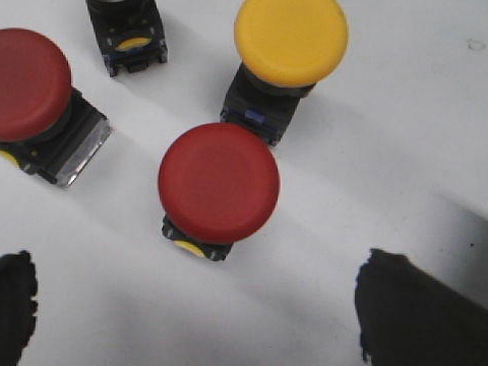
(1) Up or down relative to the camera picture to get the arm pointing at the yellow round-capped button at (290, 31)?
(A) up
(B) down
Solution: A
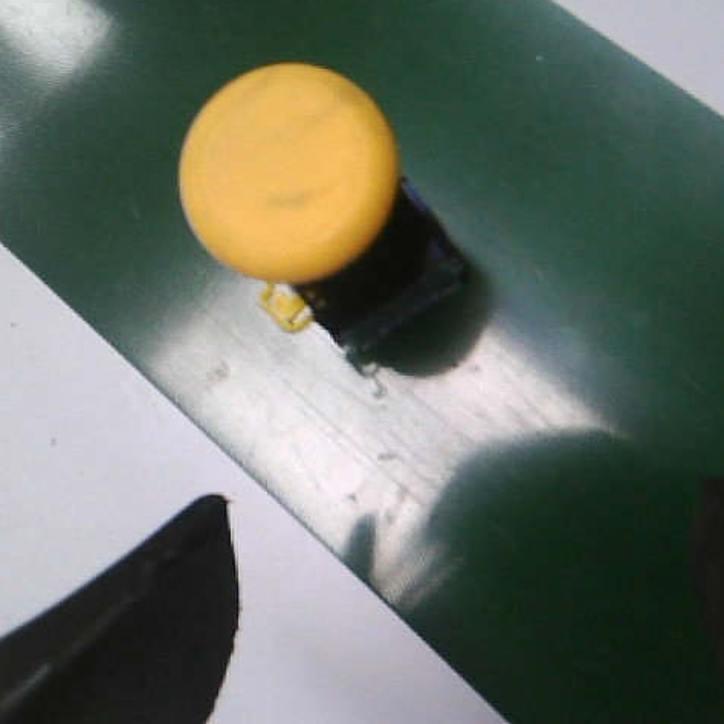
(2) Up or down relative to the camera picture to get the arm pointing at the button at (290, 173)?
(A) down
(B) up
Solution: B
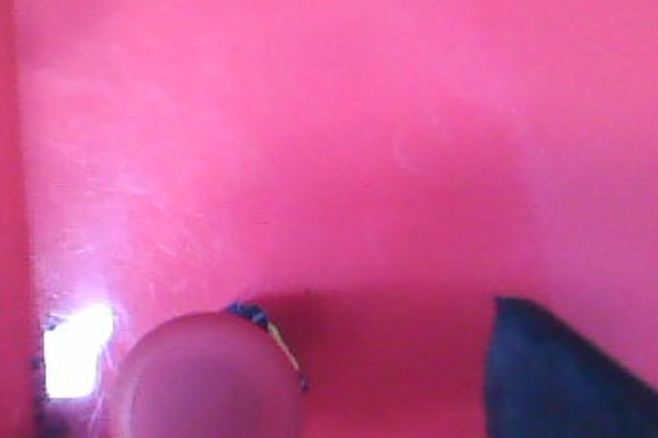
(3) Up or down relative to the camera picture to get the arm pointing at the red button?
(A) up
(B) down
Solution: B
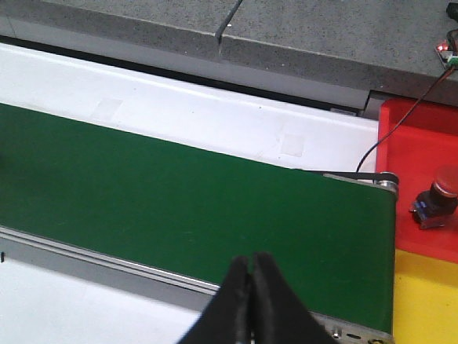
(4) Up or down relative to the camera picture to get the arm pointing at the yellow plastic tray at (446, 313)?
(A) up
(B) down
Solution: B
